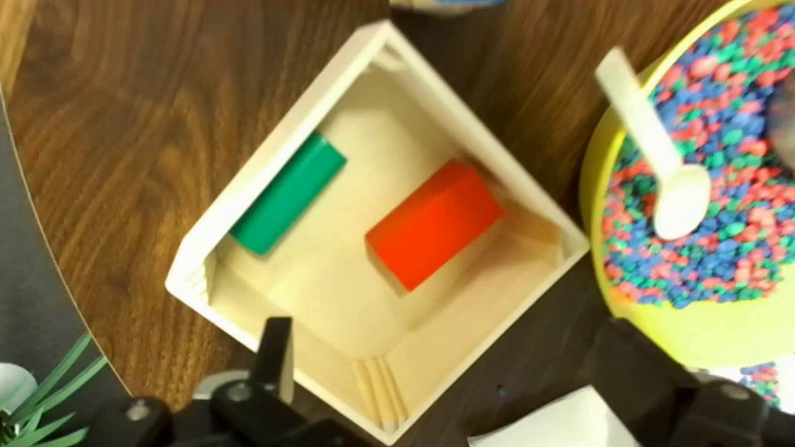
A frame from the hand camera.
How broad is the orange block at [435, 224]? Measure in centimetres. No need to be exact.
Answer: 4 cm
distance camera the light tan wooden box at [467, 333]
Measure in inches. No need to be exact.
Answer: 11 in
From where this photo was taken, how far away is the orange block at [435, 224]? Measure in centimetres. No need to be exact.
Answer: 28 cm
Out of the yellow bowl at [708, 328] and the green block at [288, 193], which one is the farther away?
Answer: the yellow bowl
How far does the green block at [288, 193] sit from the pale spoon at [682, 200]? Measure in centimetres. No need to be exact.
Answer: 20 cm
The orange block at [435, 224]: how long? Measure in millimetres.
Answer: 63 mm
